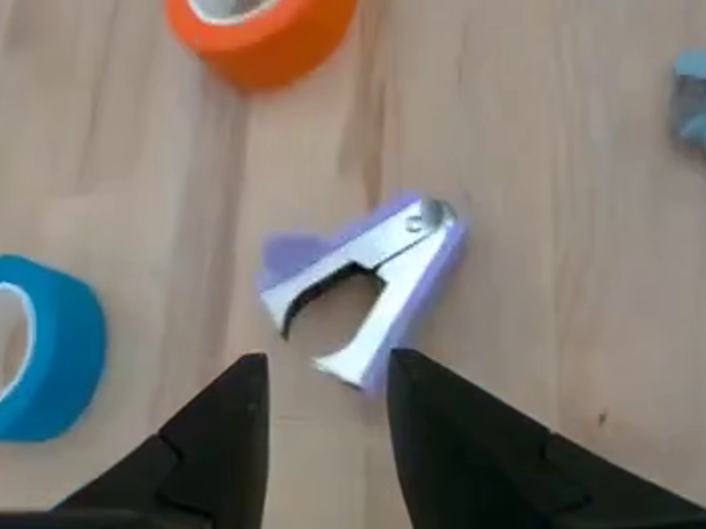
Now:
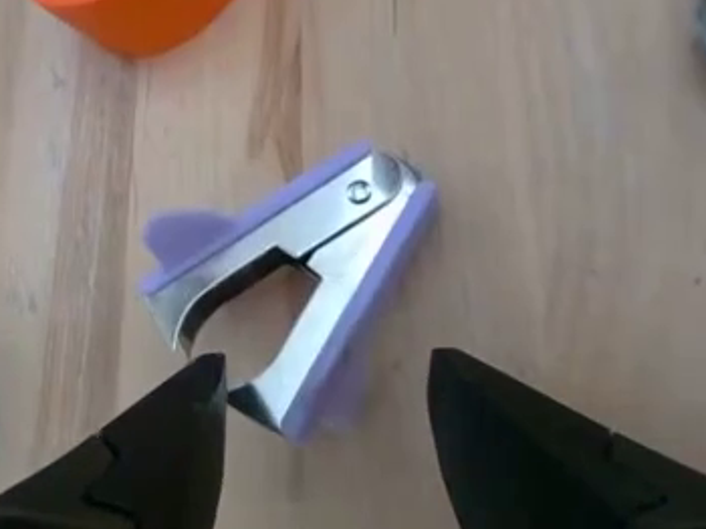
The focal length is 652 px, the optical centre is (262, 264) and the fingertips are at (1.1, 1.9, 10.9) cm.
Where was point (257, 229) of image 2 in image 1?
[340, 248]
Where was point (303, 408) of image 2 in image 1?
[375, 372]
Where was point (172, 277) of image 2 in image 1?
[276, 281]
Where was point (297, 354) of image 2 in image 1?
[370, 335]
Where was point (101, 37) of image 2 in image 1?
[230, 76]
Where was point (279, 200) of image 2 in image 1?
[357, 228]
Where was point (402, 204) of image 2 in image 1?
[444, 235]
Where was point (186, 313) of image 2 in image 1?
[287, 306]
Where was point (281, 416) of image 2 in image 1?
[359, 377]
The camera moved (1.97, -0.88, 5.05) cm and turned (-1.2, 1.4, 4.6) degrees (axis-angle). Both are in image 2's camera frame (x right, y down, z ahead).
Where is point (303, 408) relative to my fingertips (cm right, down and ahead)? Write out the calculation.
In image 1: (375, 372)
Lens distortion: small
With the camera's turn undone = (375, 372) rotated by (1.2, -1.4, -4.6) degrees = (366, 349)
Shift in x = 366 - 303 = 63 px
Pixels from centre = 366 - 262 = 104 px
Depth = (focal length * move right - pixels from centre * move ahead) / shift = (652 * 1.97 - 104 * 5.05) / 63 = (1284.44 - 525.2) / 63 = 759.24 / 63 = 12.1 cm
Right of the camera = (x - centre x) * depth / focal length = (303 - 262) * 12.1 / 652 = 0.8 cm
Down from the camera = (y - centre y) * depth / focal length = (408 - 264) * 12.1 / 652 = 2.7 cm
Offset = (right, down, depth) - fingertips = (0.8, 2.7, 12.1) - (1.1, 1.9, 10.9) = (-0.3, 0.8, 1.2) cm
If I closed now, would that point be between the fingertips? maybe
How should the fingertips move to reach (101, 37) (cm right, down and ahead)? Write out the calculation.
In image 1: (230, 76)
Lens distortion: small
With the camera's turn undone = (230, 76) rotated by (1.2, -1.4, -4.6) degrees = (198, 65)
Shift in x = 198 - 101 = 97 px
Pixels from centre = 198 - 262 = -64 px
Depth = (focal length * move right - pixels from centre * move ahead) / shift = (652 * 1.97 - (-64) * 5.05) / 97 = (1284.44 - (-323.2)) / 97 = 1607.64 / 97 = 16.6 cm
Right of the camera = (x - centre x) * depth / focal length = (101 - 262) * 16.6 / 652 = -4.1 cm
Down from the camera = (y - centre y) * depth / focal length = (37 - 264) * 16.6 / 652 = -5.8 cm
Offset = (right, down, depth) - fingertips = (-4.1, -5.8, 16.6) - (1.1, 1.9, 10.9) = (-5.2, -7.7, 5.7) cm
If I closed now, would that point be between the fingertips? no
